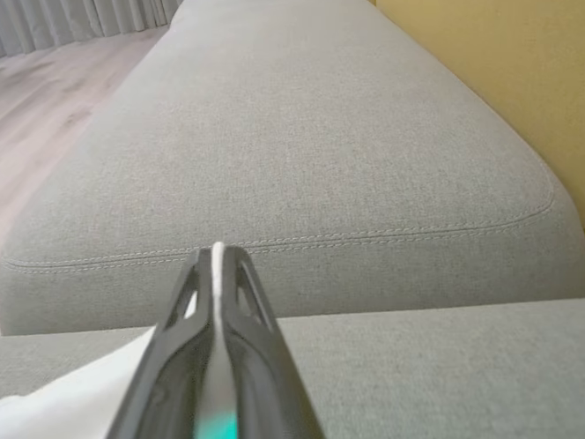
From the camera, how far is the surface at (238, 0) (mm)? 1231 millimetres.
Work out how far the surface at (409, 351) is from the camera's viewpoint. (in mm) 230 millimetres.
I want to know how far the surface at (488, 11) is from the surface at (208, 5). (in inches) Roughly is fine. 35 inches.
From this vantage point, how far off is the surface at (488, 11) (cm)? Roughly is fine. 60 centimetres.
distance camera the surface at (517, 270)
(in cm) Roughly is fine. 38 centimetres.
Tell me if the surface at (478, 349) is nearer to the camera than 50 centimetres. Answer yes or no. Yes.
